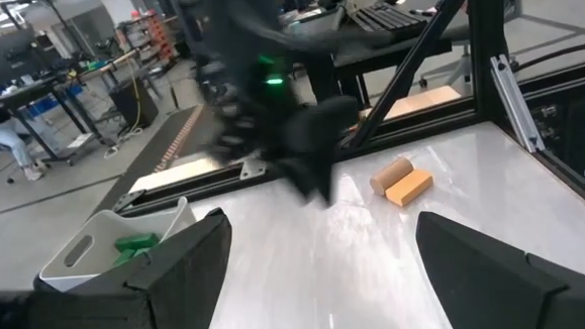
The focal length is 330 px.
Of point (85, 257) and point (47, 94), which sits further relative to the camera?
point (47, 94)

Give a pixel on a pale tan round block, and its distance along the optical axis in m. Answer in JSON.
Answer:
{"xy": [391, 172], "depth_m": 0.463}

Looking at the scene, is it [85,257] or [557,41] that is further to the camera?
[557,41]

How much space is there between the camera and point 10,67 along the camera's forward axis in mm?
3515

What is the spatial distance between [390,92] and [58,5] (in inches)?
212.48

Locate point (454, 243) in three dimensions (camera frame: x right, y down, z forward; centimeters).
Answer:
(4.2, 2.1, 8.5)

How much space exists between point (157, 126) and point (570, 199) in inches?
165.04

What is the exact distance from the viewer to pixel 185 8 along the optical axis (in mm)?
226

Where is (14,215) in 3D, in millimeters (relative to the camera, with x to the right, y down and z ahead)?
(-2755, 507, 3232)

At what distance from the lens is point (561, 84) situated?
509 millimetres

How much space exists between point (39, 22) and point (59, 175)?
2.098 metres

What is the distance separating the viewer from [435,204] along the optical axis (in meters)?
0.418

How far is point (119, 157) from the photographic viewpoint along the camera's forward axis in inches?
140.84

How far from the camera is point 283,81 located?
0.817 ft

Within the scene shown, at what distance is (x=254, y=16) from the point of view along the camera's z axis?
0.754 feet

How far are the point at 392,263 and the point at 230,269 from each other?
0.704 feet

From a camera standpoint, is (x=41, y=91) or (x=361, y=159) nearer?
(x=361, y=159)

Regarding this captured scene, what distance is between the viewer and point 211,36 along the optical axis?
23.2 cm
